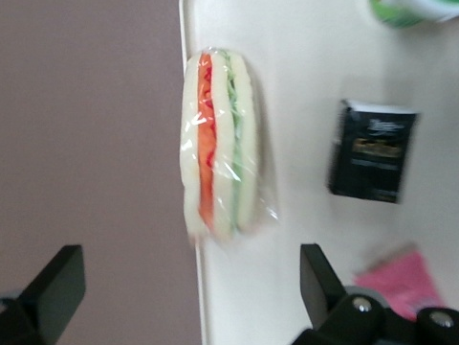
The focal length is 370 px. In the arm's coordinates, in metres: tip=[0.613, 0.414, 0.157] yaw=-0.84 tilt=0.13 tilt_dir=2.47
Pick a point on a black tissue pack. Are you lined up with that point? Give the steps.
Black tissue pack: pixel (372, 137)
Spot straight below the gripper: (227, 168)
Gap right in the picture ≈ 0.105 m
Gap up in the picture ≈ 0.021 m
Picture right, in the arm's axes = (cos(yaw), sin(yaw)) = (cos(-0.84), sin(-0.84)) = (0.667, -0.745)
Picture up, in the arm's axes = (-sin(yaw), cos(yaw)) = (0.745, 0.667)
Move = gap right · picture right + gap up · picture up = 0.105 · (0.667, -0.745) + 0.021 · (0.745, 0.667) = (0.086, -0.064) m
Target = tip + move = (0.613, 0.414) + (0.086, -0.064) = (0.699, 0.350) m
Distance to move = √(0.086² + (-0.064)²) = 0.107 m
Lined up (within 0.02 m)? 0.107 ≥ 0.02, so no
